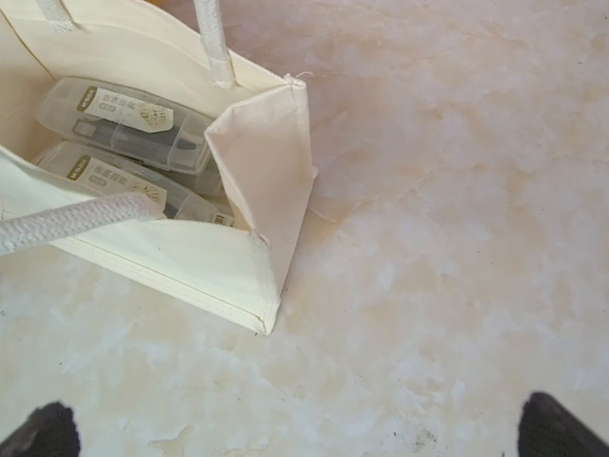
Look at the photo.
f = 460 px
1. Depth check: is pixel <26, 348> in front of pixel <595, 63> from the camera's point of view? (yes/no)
yes
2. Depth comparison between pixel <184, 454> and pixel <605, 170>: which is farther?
pixel <605, 170>
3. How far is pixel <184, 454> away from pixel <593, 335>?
292 millimetres
